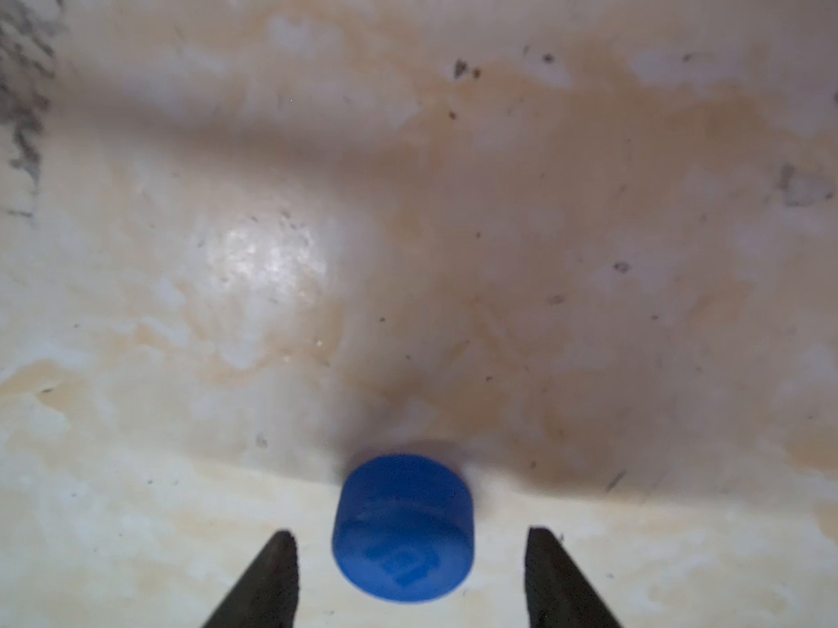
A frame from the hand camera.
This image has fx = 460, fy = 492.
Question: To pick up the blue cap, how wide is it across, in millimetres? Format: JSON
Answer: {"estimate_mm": 30}

